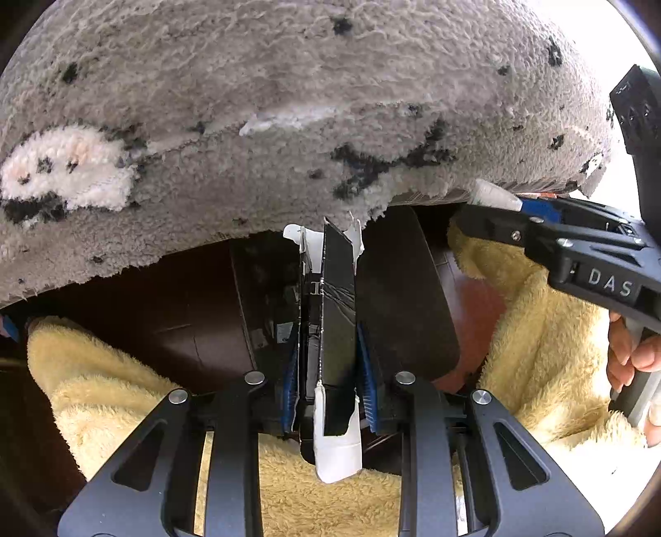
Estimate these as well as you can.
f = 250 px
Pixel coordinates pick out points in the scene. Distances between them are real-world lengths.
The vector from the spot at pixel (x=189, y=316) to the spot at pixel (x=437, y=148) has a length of 411 millimetres.
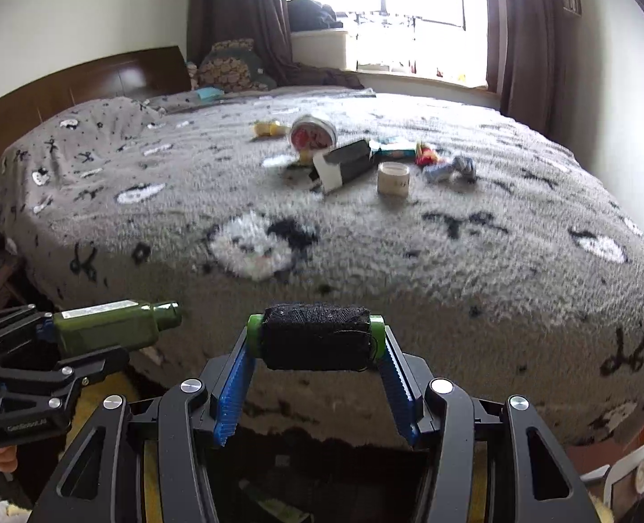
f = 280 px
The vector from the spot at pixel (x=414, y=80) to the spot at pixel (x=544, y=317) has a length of 1785 millimetres.
